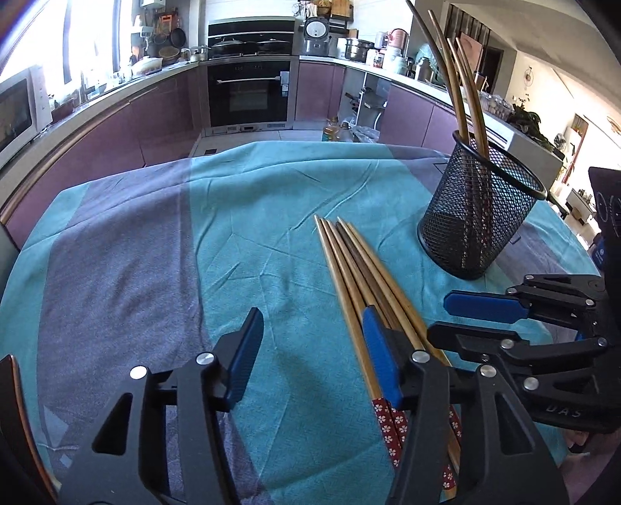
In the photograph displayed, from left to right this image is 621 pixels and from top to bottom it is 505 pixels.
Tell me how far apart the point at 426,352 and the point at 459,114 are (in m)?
0.17

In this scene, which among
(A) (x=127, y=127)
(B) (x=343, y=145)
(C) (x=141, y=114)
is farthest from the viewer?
(C) (x=141, y=114)

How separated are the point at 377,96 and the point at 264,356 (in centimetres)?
173.1

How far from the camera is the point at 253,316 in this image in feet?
0.34

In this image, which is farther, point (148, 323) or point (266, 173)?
point (266, 173)

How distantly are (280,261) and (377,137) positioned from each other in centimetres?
155.5

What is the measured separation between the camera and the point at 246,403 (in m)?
0.10

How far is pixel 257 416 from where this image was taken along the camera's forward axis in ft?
0.32

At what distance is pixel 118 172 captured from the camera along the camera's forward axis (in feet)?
1.94

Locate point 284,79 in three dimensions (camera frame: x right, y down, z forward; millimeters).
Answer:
(-258, -1590, 1789)

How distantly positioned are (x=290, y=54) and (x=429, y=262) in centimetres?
241.0

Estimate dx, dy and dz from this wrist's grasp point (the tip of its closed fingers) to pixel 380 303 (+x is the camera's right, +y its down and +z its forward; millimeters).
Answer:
(44, -1, 17)

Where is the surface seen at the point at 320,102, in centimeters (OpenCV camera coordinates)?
(7.8, -147.4, 205.7)

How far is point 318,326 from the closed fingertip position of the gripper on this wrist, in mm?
12

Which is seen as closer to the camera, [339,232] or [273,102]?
[339,232]

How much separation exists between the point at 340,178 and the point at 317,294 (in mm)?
138

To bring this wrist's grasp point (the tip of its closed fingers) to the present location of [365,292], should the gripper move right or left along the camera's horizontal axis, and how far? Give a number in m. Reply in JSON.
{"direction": "right", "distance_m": 0.035}

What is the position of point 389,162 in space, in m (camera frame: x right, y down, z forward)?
(0.100, -0.113, 0.281)

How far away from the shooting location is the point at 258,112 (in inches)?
79.14

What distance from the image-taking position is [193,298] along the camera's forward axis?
13.7 centimetres

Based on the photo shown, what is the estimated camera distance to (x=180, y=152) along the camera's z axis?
54.08 inches

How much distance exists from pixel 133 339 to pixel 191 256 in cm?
7.4

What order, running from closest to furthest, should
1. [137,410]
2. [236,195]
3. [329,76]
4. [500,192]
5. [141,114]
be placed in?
[137,410] < [500,192] < [236,195] < [141,114] < [329,76]

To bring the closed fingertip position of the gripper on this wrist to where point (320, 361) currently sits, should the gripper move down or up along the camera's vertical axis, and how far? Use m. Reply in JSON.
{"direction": "down", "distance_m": 0.026}

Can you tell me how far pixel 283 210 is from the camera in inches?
7.90

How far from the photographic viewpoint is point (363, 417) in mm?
101
